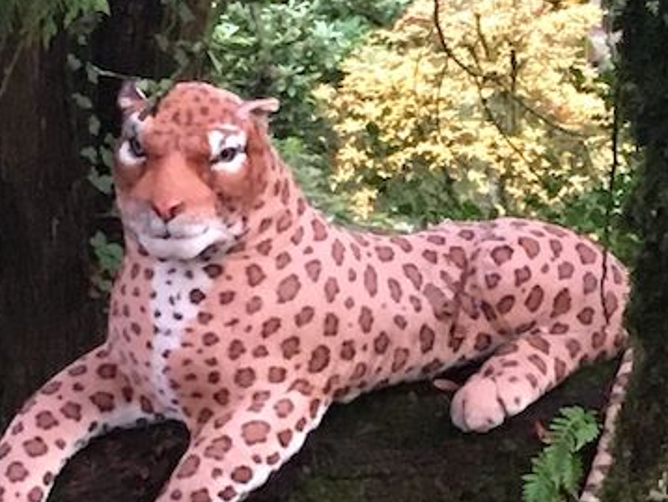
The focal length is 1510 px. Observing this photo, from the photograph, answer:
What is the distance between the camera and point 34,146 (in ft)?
14.7

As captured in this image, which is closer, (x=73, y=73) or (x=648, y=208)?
(x=648, y=208)

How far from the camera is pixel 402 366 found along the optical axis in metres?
3.49

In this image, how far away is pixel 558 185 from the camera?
18.5 ft

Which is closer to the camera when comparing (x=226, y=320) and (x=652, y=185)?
(x=652, y=185)

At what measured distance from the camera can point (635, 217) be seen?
233 cm

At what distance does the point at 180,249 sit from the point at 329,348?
0.42 m

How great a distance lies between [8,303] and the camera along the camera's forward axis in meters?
4.55

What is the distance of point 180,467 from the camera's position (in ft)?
10.4

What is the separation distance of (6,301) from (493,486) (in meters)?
1.78

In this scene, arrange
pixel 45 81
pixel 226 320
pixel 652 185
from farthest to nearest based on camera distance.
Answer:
pixel 45 81 > pixel 226 320 > pixel 652 185

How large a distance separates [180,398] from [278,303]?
0.30 meters

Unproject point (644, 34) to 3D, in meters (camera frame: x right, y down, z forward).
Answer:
(0.46, -0.32, 2.26)

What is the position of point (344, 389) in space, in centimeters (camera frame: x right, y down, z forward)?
(2, 31, 340)

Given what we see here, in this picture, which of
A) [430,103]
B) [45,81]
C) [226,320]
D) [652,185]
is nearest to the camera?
[652,185]

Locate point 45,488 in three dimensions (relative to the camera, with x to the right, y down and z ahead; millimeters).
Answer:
(-612, 502, 3179)

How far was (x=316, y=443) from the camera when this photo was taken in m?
3.43

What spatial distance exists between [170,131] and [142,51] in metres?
1.47

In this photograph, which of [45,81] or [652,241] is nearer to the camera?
[652,241]

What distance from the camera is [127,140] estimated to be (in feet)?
10.4

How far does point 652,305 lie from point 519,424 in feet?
3.98

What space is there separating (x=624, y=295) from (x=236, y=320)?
40.7 inches

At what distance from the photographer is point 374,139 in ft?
23.0
